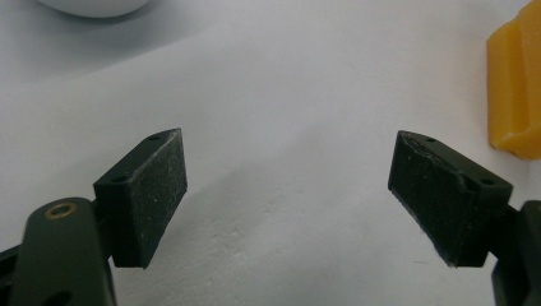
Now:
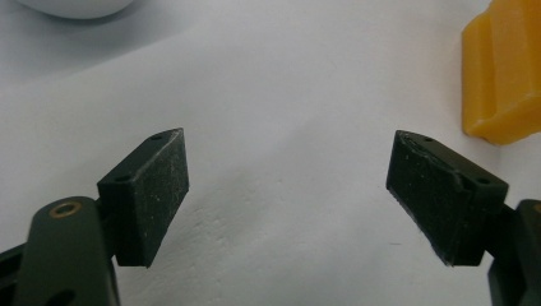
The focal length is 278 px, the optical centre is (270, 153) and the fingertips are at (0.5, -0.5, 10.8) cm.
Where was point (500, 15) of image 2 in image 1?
[531, 25]
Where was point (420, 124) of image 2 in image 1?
[444, 135]
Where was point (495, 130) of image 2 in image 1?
[526, 144]
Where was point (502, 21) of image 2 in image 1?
[532, 30]
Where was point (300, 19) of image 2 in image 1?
[321, 23]
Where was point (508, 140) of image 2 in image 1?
[538, 155]
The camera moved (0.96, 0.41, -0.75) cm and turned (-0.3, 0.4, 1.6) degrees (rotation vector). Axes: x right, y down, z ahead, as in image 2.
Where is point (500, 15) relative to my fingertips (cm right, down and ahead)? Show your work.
In image 1: (531, 25)
Lens distortion: small
With the camera's turn undone = (531, 25) rotated by (0.3, -0.4, -1.6) degrees = (524, 17)
Parallax in x = 524 - 500 = 24 px
Pixels from centre = 524 - 270 = 254 px
Depth = (focal length × move right - pixels from centre × move ahead) / parallax = (278 × 0.96 - 254 × (-0.75)) / 24 = (266.88 - (-190.5)) / 24 = 457.38 / 24 = 19.1 cm
Right of the camera ≈ 16.0 cm
Down from the camera ≈ -9.6 cm
From the fingertips = (right, down, depth) - fingertips = (16.0, -9.6, 19.1) - (0.5, -0.5, 10.8) = (15.5, -9.1, 8.3) cm
If I closed now, would that point be between the fingertips? no
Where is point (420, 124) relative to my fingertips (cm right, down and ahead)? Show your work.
In image 1: (444, 135)
Lens distortion: small
With the camera's turn undone = (444, 135) rotated by (0.3, -0.4, -1.6) degrees = (441, 129)
Parallax in x = 441 - 420 = 21 px
Pixels from centre = 441 - 270 = 171 px
Depth = (focal length × move right - pixels from centre × move ahead) / parallax = (278 × 0.96 - 171 × (-0.75)) / 21 = (266.88 - (-128.25)) / 21 = 395.13 / 21 = 18.8 cm
Right of the camera = (x - centre x) × depth / focal length = (420 - 270) × 18.8 / 278 = 10.1 cm
Down from the camera = (y - centre y) × depth / focal length = (124 - 153) × 18.8 / 278 = -2.0 cm
From the fingertips = (right, down, depth) - fingertips = (10.1, -2.0, 18.8) - (0.5, -0.5, 10.8) = (9.6, -1.5, 8.0) cm
If I closed now, would that point be between the fingertips? no
